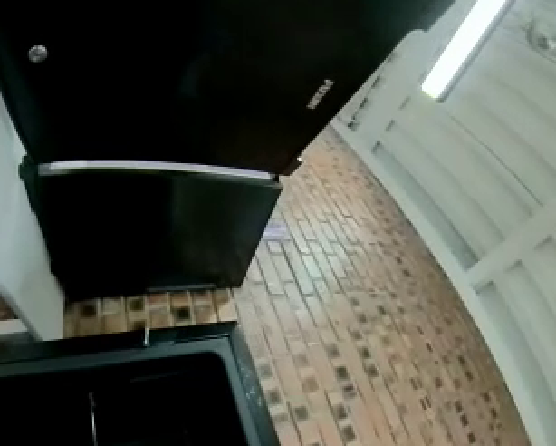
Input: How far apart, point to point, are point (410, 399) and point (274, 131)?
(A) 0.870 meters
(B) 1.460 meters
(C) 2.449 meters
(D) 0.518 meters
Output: (A)
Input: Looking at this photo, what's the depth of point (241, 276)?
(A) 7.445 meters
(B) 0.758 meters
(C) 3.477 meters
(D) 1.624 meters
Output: (B)
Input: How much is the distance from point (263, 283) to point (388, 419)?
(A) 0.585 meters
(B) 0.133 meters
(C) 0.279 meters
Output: (A)
